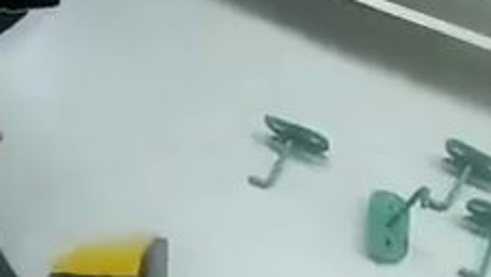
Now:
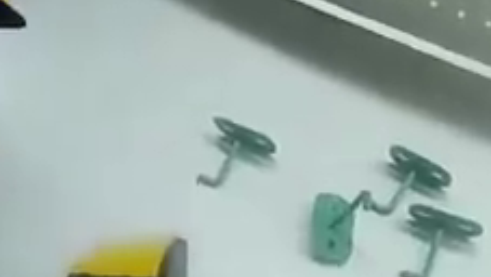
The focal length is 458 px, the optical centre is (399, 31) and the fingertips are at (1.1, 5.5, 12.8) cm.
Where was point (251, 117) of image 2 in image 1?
[302, 115]
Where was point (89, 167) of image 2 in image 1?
[135, 170]
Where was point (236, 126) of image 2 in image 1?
[288, 124]
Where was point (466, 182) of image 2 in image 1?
out of view
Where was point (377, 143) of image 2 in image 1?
[433, 138]
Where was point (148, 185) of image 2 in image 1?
[195, 185]
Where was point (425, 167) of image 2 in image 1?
[481, 161]
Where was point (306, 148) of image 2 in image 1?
[361, 144]
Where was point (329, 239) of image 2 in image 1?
[386, 237]
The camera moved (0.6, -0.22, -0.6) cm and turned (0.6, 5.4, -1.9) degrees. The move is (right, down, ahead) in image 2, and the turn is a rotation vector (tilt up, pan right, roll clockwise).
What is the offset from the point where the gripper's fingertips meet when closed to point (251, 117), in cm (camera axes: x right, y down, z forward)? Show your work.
Same point in image 1: (302, 115)
Lens distortion: small
With the camera's turn undone = (302, 115) rotated by (-0.6, -5.4, 1.9) degrees = (253, 118)
Shift in x = 253 − 251 = 2 px, too small to triangulate
Estimated depth ≈ 30.6 cm
Right of the camera ≈ -10.4 cm
Down from the camera ≈ 6.1 cm
From the fingertips = (right, down, depth) − fingertips = (-10.4, 6.1, 30.6) − (1.1, 5.5, 12.8) = (-11.5, 0.6, 17.8) cm
Between the fingers? no
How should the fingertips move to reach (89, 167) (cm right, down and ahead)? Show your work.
Same point in image 1: (135, 170)
Lens distortion: too large to triangulate
Estimated depth ≈ 23.0 cm
Right of the camera ≈ -19.5 cm
Down from the camera ≈ 8.6 cm
From the fingertips = (right, down, depth) − fingertips = (-19.5, 8.6, 23.0) − (1.1, 5.5, 12.8) = (-20.6, 3.1, 10.2) cm
Between the fingers? no
